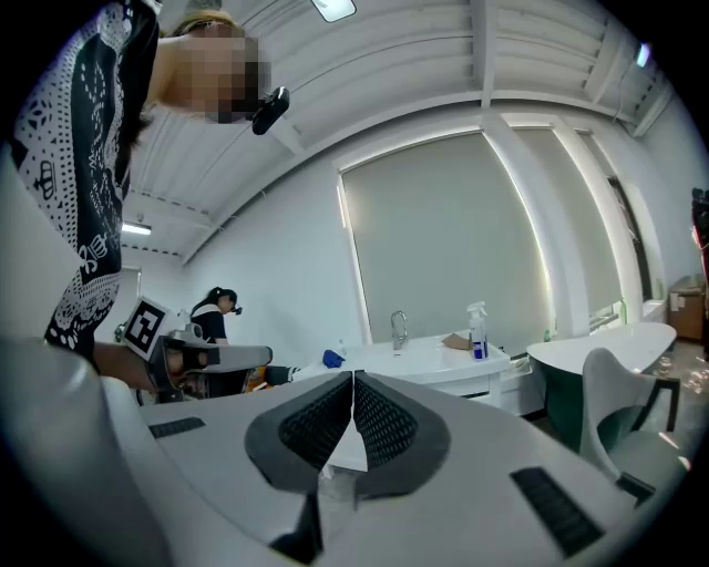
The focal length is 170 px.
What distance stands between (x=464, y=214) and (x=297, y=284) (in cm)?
175.2

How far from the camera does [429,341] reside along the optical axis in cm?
108.5

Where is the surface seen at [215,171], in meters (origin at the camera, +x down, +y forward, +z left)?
(-1.528, 1.579, 1.878)

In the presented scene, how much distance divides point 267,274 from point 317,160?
154.4 centimetres

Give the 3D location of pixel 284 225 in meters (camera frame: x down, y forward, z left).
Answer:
(-0.690, 1.804, 0.826)

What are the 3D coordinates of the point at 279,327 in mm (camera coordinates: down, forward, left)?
(467, 1649, 796)

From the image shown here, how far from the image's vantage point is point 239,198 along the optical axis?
2057 mm

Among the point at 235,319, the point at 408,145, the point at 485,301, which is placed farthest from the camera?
the point at 235,319

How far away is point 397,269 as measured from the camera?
146.6 centimetres

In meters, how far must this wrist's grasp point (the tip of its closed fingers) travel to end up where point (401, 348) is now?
1.156

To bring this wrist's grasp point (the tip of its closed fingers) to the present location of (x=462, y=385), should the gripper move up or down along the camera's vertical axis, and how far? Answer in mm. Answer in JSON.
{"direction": "down", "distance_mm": 397}

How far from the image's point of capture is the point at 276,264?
5.805ft

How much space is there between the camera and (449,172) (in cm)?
136.5

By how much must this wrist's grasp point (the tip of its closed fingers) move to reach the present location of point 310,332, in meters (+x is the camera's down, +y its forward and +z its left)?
(0.412, 1.390, 0.403)

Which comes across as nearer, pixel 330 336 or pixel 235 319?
pixel 330 336

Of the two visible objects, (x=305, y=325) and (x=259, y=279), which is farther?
(x=259, y=279)

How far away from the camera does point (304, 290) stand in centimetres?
157.6

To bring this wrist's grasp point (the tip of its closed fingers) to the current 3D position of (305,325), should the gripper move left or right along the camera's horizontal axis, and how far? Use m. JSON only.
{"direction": "left", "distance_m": 0.464}

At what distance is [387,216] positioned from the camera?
61.14 inches

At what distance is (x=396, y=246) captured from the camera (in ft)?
4.894

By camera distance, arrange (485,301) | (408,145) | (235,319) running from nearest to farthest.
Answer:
(485,301)
(408,145)
(235,319)

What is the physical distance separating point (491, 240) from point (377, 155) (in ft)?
5.045

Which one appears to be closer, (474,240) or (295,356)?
(474,240)

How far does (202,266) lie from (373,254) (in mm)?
3487

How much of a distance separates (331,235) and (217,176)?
2.004 m

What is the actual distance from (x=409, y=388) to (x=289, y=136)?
83.26 inches

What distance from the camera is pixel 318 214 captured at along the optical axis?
162.8 centimetres
